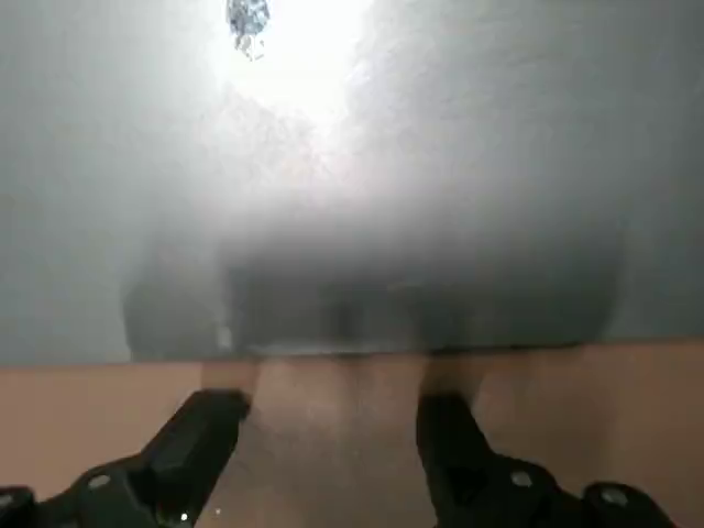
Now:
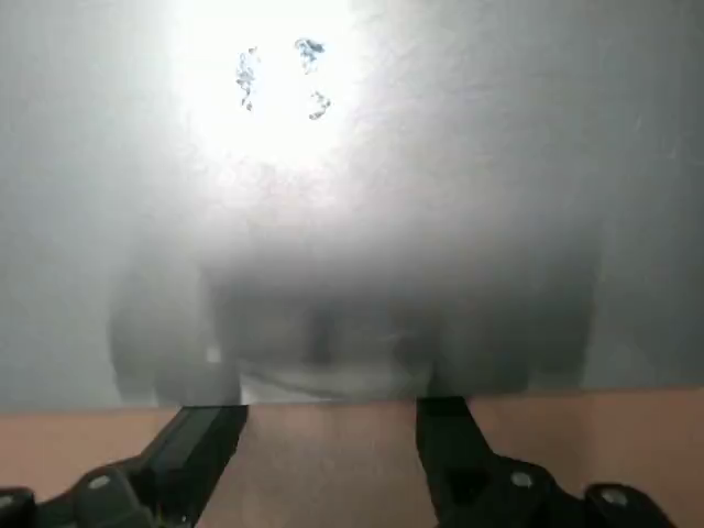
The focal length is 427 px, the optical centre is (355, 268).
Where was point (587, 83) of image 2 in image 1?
out of view
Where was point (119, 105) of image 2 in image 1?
out of view
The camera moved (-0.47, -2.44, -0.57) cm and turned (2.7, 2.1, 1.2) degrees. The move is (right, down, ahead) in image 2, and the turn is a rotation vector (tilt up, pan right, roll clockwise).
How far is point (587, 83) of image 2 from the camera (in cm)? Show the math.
In image 1: out of view, so can't triangulate
Depth ≈ 11.9 cm
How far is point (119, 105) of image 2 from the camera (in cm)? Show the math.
In image 1: out of view, so can't triangulate
Depth ≈ 12.2 cm
